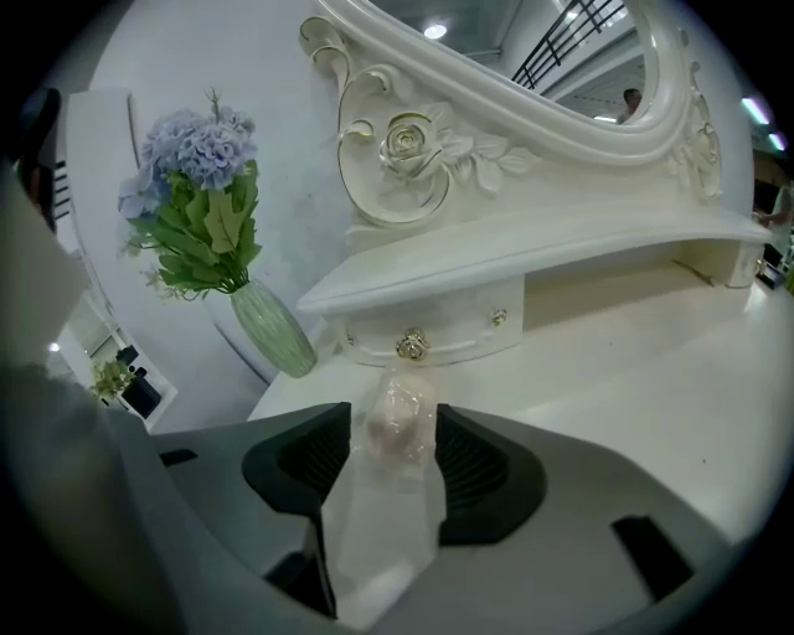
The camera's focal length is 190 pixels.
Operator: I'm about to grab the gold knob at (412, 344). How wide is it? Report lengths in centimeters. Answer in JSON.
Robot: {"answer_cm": 2}
